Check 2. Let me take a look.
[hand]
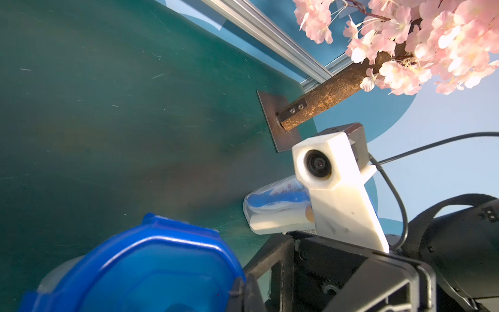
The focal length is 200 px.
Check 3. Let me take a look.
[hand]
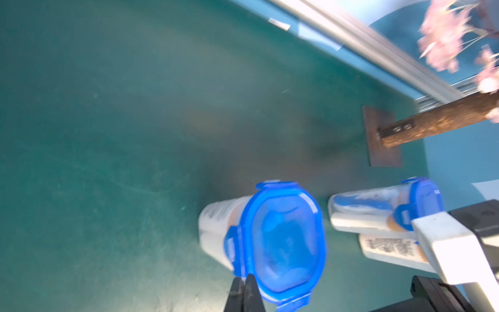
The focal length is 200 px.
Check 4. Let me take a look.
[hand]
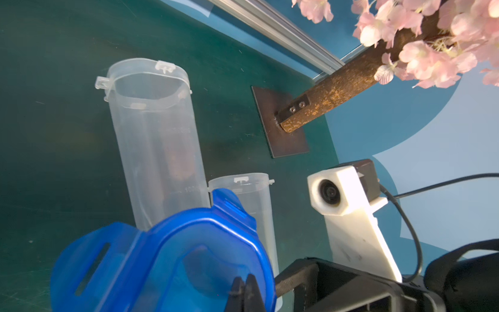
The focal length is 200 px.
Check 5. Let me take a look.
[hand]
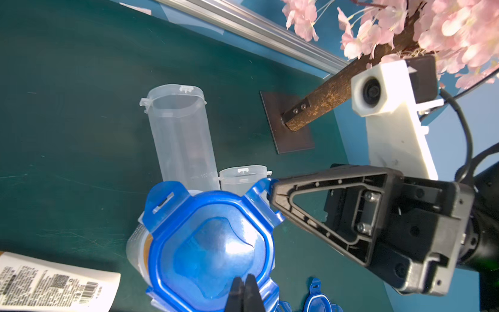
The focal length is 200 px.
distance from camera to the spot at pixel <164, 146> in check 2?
Roughly 0.24m from the viewpoint.
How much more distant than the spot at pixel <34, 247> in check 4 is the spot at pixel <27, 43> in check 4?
The spot at pixel <27, 43> in check 4 is farther by 0.03m.
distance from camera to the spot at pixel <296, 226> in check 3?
0.16m from the camera.
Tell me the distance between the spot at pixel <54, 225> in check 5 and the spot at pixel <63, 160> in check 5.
About 0.07m, straight-line.
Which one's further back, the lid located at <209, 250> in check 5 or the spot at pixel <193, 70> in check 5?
I think the spot at pixel <193, 70> in check 5.
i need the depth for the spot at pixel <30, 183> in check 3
Around 0.19m.
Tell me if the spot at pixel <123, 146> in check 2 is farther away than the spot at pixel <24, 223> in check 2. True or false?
true
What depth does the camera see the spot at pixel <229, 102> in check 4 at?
About 0.33m from the camera.
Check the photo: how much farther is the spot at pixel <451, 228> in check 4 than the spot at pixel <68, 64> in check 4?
Just about 0.25m.
